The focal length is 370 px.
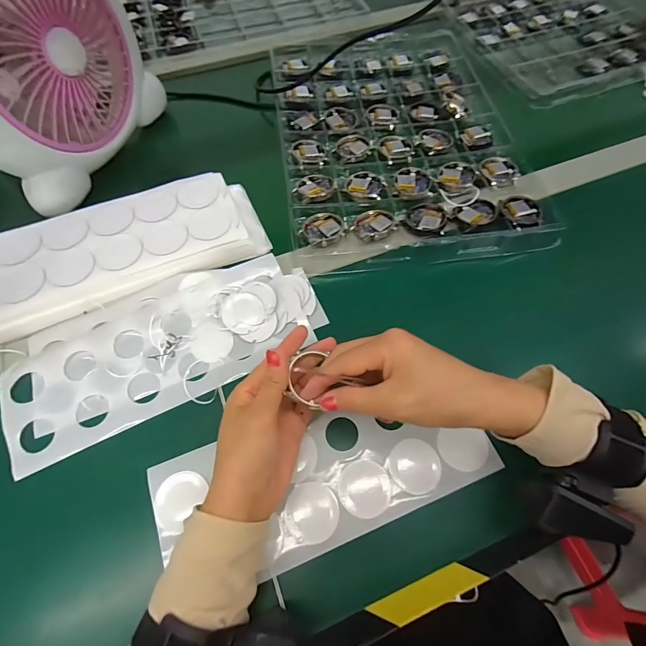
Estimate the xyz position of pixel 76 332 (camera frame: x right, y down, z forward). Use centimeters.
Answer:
(-24.2, 1.0, 35.9)

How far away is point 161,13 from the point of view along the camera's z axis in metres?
0.64

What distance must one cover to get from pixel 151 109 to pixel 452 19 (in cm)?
53.3

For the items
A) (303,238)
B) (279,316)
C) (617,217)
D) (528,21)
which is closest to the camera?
(279,316)

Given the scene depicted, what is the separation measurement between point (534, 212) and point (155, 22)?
0.69m

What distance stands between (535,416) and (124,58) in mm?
576

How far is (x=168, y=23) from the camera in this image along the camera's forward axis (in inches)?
24.47

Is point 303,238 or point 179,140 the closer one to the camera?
point 303,238

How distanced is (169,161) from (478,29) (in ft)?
1.86

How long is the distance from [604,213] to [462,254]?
12.37 inches

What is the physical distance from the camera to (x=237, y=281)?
0.38 m

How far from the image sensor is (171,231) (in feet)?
1.23

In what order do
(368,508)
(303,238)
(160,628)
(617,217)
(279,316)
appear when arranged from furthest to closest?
1. (617,217)
2. (303,238)
3. (279,316)
4. (368,508)
5. (160,628)

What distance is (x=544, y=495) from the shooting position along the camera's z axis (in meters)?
0.24

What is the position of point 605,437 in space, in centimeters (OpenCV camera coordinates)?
(17.7, 7.1, 22.9)

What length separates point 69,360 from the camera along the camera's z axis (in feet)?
1.12

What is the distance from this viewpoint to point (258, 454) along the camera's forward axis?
246mm

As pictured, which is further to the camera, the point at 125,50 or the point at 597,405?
the point at 125,50

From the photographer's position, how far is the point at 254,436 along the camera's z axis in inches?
9.67

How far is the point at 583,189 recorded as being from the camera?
1.821 ft

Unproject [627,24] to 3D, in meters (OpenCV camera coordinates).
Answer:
(0.514, -0.503, 0.618)

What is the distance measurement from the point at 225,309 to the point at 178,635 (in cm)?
24.4

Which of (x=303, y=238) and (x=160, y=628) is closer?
(x=160, y=628)
